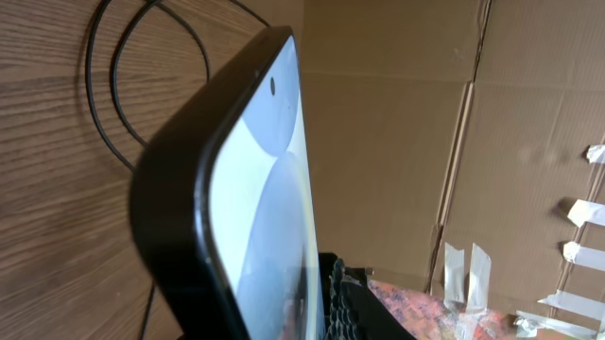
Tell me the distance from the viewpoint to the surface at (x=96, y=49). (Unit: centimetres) 30.3
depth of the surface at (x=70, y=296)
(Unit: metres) 0.315
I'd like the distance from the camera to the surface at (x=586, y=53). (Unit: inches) 26.3
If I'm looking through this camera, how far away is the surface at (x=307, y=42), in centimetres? 84.5
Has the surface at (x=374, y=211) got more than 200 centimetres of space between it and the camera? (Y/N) N
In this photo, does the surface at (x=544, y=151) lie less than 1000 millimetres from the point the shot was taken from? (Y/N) Y
